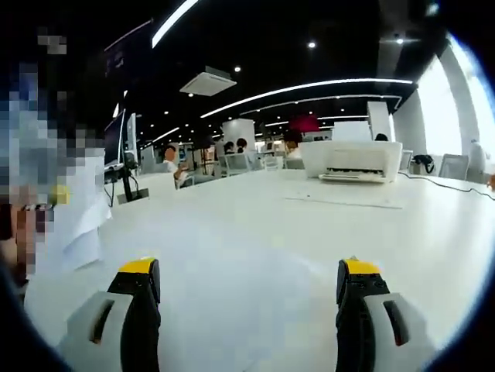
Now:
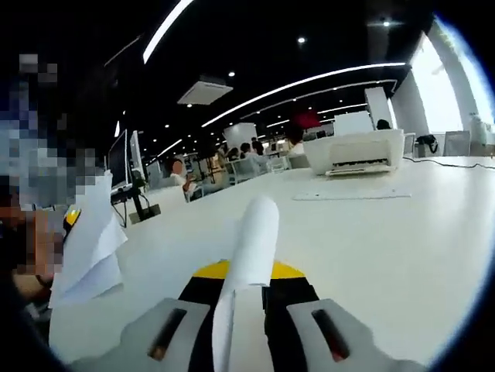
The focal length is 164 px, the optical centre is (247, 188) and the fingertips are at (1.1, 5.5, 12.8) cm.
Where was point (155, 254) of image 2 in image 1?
[138, 235]
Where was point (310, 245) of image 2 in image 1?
[298, 243]
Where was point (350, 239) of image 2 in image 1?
[340, 242]
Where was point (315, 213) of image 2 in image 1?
[306, 213]
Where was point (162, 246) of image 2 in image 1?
[146, 228]
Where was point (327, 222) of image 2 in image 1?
[317, 223]
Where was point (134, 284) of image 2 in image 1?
[113, 261]
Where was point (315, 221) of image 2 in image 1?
[304, 220]
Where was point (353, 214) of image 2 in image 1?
[343, 218]
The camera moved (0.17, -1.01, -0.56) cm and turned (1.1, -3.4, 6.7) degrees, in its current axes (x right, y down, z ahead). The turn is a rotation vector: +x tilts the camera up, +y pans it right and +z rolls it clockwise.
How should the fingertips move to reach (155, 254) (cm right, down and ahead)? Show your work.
Same point in image 1: (138, 235)
Lens distortion: too large to triangulate
Depth ≈ 24.1 cm
Right of the camera ≈ -16.5 cm
Down from the camera ≈ 11.8 cm
Offset = (right, down, depth) − fingertips = (-16.5, 11.8, 24.1) − (1.1, 5.5, 12.8) = (-17.6, 6.3, 11.3) cm
Between the fingers? no
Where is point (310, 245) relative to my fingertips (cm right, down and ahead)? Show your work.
Same point in image 1: (298, 243)
Lens distortion: small
With the camera's turn undone = (298, 243) rotated by (-1.1, 3.4, -6.7) degrees = (316, 241)
Parallax in x = 316 − 310 = 6 px, too small to triangulate
Depth ≈ 18.8 cm
Right of the camera ≈ 8.0 cm
Down from the camera ≈ 7.2 cm
Offset = (right, down, depth) − fingertips = (8.0, 7.2, 18.8) − (1.1, 5.5, 12.8) = (6.9, 1.7, 6.0) cm
Between the fingers? no
